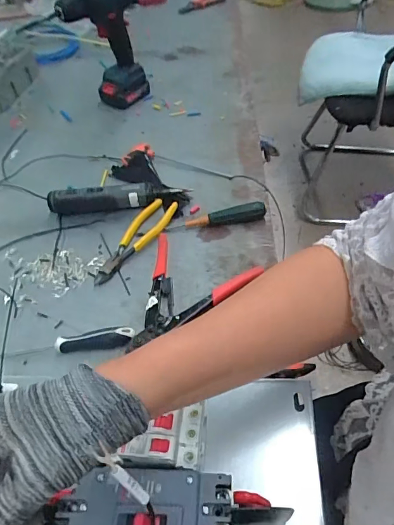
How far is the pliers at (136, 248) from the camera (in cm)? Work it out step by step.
Edge pixels: (94, 282), (178, 207)
Actual size parallel to the image plane ≈ 16.1 cm
Size in the image = √((178 − 94)² + (282 − 207)²) = 113 px
Focal length ≈ 400 px
Depth = focal length × actual size / size in the image = 400 × 16.1 / 113 = 57.0 cm
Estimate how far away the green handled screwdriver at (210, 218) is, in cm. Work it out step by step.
Edge pixels: (165, 229), (266, 211)
Actual size parallel to the image plane ≈ 15.2 cm
Size in the image = √((266 − 165)² + (229 − 211)²) = 103 px
Depth = focal length × actual size / size in the image = 400 × 15.2 / 103 = 59.0 cm
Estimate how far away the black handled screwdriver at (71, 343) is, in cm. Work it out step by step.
Edge pixels: (5, 353), (132, 338)
Actual size parallel to the image plane ≈ 14.9 cm
Size in the image = √((132 − 5)² + (353 − 338)²) = 128 px
Depth = focal length × actual size / size in the image = 400 × 14.9 / 128 = 46.6 cm
